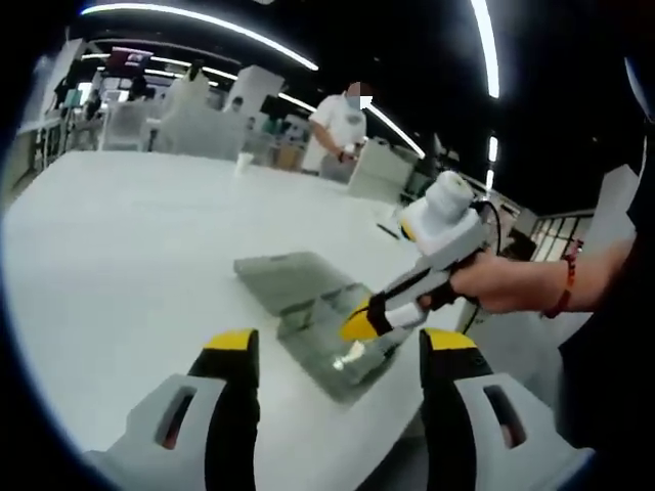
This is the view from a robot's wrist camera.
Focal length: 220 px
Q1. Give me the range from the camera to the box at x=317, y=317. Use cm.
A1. Its depth is about 27.0 cm.

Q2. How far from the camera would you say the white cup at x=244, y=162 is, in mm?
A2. Around 853 mm.

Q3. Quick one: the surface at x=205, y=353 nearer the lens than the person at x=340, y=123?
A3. Yes.

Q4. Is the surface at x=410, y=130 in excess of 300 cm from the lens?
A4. Yes.

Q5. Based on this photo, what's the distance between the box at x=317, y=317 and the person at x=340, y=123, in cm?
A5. 168.5 cm

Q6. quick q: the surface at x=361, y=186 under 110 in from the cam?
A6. Yes.

